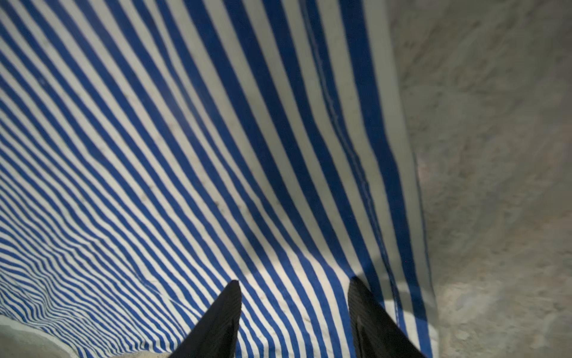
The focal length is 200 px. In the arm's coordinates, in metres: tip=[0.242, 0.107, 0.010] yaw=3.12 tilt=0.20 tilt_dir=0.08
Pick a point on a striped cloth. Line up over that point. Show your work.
Striped cloth: at (207, 157)
Going straight down, the gripper lands at: (294, 274)
Error right in the image ≈ -0.035 m
Error up in the image ≈ 0.057 m
Image right, in the arm's axes = (cos(yaw), sin(yaw)) = (cos(3.12), sin(3.12)) = (-1.000, 0.022)
Image up, in the arm's axes = (-sin(yaw), cos(yaw)) = (-0.022, -1.000)
Move = error right * image right + error up * image up = -0.035 * (-1.000, 0.022) + 0.057 * (-0.022, -1.000) = (0.034, -0.058) m
Target = tip + move = (0.242, 0.107) + (0.034, -0.058) = (0.276, 0.049) m
Length of the move = sqrt(0.034^2 + (-0.058)^2) = 0.067 m
Lined up before moving (within 0.02 m)? 0.067 >= 0.02, so no
